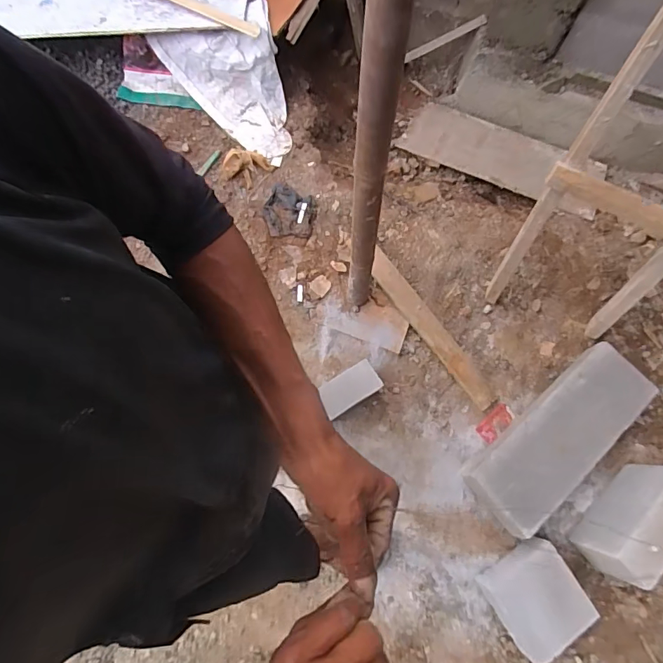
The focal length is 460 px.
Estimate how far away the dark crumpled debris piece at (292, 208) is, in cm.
164.3
